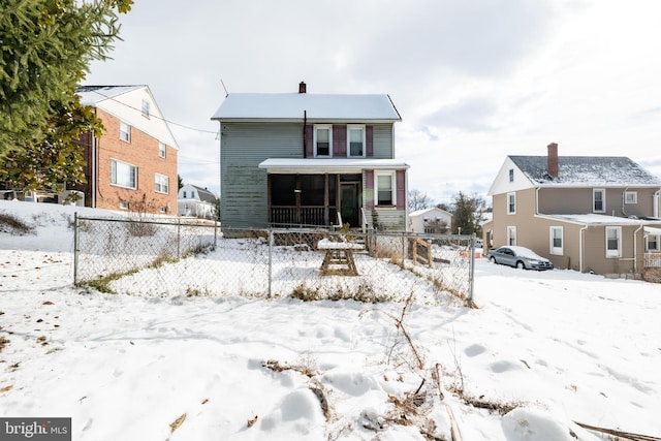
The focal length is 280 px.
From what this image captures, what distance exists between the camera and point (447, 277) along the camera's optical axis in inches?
296

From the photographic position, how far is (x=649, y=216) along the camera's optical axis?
822 inches

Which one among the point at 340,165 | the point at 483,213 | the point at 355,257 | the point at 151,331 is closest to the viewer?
the point at 151,331

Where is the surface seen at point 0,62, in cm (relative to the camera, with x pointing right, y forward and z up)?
(-297, 255, 142)

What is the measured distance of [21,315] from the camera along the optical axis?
3.96 metres

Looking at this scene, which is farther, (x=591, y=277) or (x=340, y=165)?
(x=591, y=277)

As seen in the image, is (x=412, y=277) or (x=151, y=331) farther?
(x=412, y=277)

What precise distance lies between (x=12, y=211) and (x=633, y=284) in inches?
1042

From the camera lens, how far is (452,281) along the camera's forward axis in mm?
6719

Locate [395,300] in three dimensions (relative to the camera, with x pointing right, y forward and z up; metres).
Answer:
(1.18, 5.17, -1.45)

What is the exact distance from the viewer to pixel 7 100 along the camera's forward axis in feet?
9.12

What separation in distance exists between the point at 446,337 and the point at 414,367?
1020 mm

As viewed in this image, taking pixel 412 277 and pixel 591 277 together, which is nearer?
pixel 412 277

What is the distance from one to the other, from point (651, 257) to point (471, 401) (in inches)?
999

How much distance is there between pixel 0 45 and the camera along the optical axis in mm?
2672

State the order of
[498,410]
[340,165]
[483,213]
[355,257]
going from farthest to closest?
1. [483,213]
2. [340,165]
3. [355,257]
4. [498,410]

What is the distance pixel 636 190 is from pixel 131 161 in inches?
1418

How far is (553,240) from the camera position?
19859 millimetres

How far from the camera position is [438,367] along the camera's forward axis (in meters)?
2.92

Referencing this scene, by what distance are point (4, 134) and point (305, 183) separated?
13799 millimetres

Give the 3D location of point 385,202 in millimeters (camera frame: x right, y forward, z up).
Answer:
(2834, 14531, 900)

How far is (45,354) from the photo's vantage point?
300cm

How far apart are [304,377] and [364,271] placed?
5.05m
